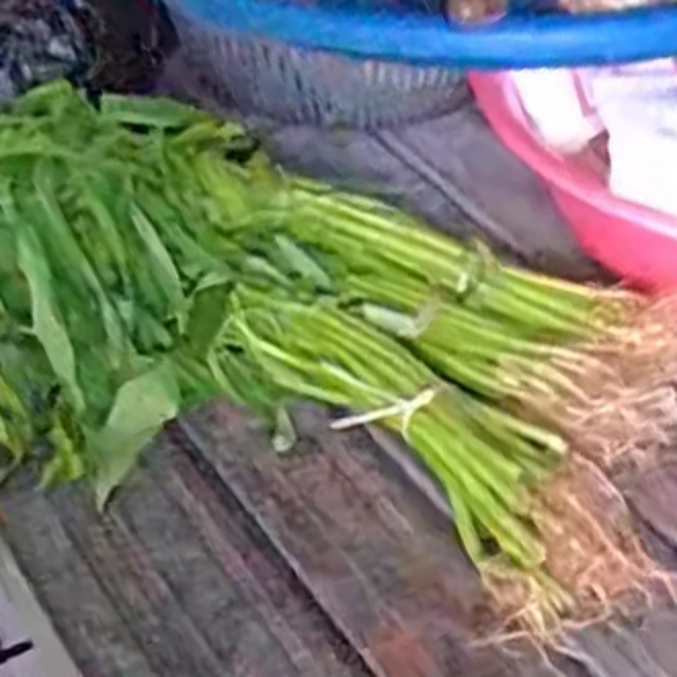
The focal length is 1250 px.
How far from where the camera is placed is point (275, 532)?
60.9 cm

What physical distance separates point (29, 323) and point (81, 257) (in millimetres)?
45

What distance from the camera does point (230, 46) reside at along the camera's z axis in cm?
78.6

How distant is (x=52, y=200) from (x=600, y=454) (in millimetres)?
312

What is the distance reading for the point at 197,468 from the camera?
63.8cm

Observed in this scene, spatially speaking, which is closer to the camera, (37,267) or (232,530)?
(232,530)

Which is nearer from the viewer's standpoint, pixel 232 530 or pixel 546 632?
pixel 546 632

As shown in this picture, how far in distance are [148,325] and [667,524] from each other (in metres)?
0.287

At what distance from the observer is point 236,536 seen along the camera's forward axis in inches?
23.89

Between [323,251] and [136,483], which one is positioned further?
[323,251]

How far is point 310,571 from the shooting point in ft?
1.929

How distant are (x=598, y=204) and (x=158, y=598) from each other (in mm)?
283

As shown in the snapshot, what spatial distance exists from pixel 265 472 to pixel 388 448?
0.063m

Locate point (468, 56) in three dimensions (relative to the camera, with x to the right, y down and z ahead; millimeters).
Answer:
(63, -136, 607)

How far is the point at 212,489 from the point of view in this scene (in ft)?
2.062

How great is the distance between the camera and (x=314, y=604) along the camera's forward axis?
1.881 ft

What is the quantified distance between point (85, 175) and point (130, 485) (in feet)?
0.541

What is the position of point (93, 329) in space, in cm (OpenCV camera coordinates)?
(-12.6, -0.4, 66.7)

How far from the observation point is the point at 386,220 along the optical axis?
73.3 centimetres

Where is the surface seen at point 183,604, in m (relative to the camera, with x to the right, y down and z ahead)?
(-0.070, 0.122, 0.580)

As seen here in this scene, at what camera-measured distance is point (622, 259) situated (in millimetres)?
671

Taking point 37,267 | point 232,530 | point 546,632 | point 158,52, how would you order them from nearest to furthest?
point 546,632 < point 232,530 < point 37,267 < point 158,52

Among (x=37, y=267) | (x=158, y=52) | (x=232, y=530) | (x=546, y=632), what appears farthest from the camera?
(x=158, y=52)
